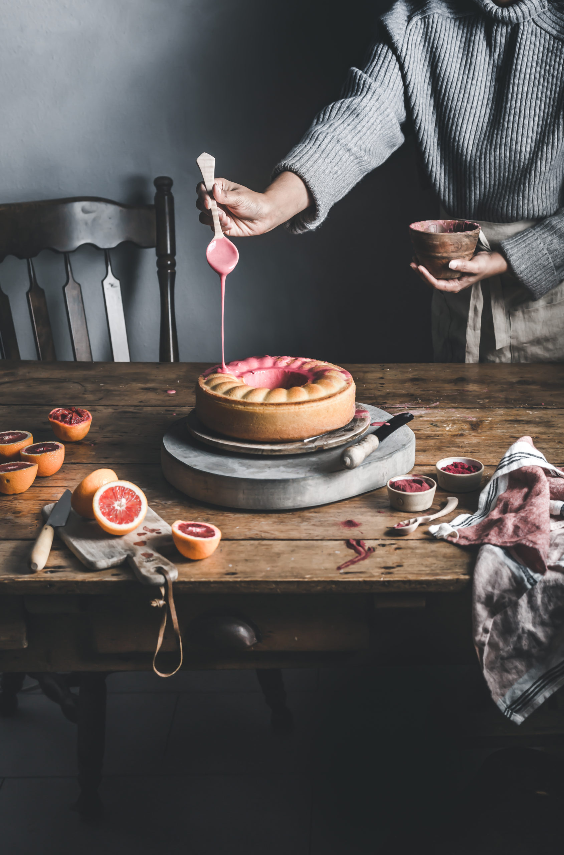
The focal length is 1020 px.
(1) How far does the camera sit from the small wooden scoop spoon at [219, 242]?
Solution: 1.66 m.
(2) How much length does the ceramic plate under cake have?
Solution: 0.25 m.
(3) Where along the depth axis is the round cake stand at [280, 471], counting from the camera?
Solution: 1.45 m.
